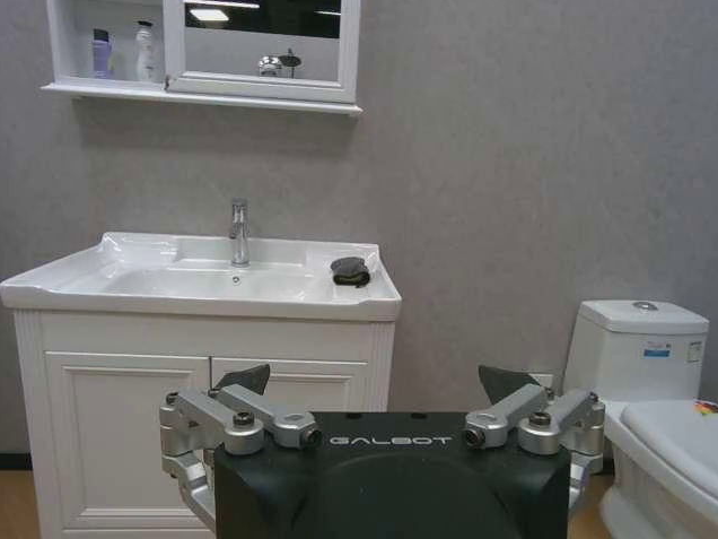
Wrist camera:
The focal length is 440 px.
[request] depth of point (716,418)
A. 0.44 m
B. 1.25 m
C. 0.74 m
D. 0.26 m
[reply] B
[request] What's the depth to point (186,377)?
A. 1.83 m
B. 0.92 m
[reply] B
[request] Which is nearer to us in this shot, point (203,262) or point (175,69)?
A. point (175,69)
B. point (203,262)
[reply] A
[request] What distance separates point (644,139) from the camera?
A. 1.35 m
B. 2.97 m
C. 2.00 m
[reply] A
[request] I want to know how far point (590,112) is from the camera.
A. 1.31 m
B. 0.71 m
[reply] A
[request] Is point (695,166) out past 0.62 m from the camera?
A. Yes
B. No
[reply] A
